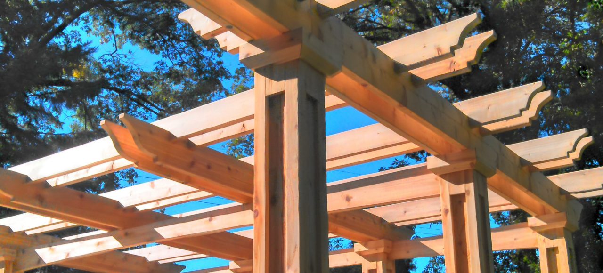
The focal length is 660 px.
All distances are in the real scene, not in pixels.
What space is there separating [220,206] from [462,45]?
3.38 m

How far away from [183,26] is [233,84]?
1.66m

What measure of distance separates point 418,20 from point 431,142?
8.04 metres

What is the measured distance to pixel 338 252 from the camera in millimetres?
7820

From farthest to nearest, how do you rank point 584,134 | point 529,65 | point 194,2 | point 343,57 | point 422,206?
point 529,65
point 422,206
point 584,134
point 343,57
point 194,2

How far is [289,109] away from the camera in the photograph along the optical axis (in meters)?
2.95

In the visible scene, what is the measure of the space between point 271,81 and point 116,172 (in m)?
11.1

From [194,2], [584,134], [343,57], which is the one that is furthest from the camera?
[584,134]

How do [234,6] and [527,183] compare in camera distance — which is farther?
[527,183]

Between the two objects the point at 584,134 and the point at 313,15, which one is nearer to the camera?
the point at 313,15

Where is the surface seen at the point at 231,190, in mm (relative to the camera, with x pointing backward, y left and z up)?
(-5445, 577, -449)

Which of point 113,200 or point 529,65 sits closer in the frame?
point 113,200

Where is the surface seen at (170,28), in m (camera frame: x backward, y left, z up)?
(-14.05, 2.79, 2.30)

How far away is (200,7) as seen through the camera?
2846mm

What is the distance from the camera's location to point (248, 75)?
14445 mm

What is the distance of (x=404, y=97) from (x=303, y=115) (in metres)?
1.23

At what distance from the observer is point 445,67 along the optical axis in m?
3.94

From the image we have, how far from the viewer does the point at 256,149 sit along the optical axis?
9.89 feet

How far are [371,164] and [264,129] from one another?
1471cm

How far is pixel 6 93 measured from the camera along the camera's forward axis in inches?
440

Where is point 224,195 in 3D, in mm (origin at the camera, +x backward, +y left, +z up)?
(-5555, 644, -493)

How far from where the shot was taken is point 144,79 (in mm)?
14000

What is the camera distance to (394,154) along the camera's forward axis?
17.2 ft
